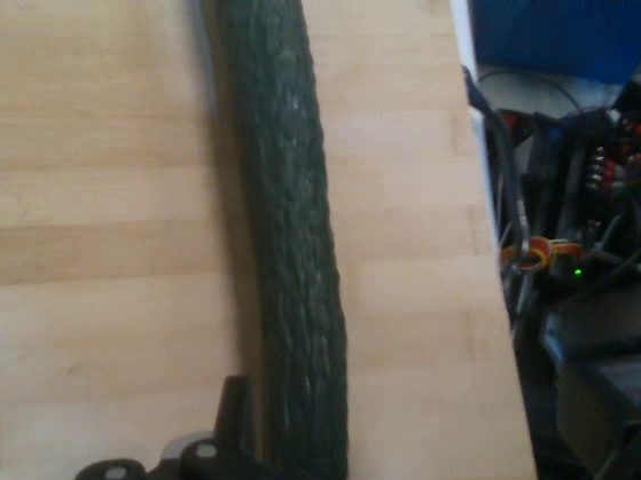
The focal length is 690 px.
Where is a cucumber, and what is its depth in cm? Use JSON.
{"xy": [265, 40], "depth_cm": 29.2}
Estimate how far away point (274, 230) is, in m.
0.279
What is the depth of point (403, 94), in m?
0.339
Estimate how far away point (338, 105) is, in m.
0.331
